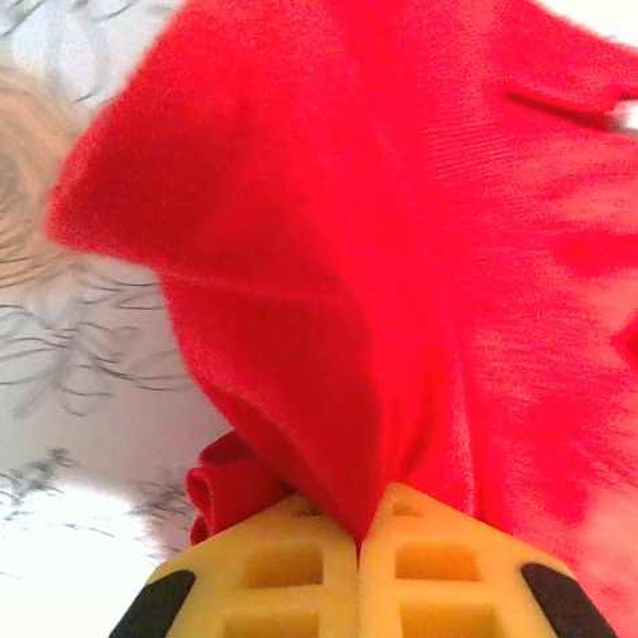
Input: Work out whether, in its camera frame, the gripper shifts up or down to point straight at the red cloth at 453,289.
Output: up
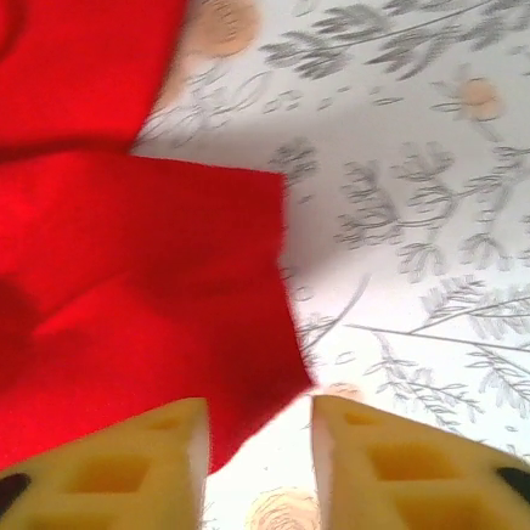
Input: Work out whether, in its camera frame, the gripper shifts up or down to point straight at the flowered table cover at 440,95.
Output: up
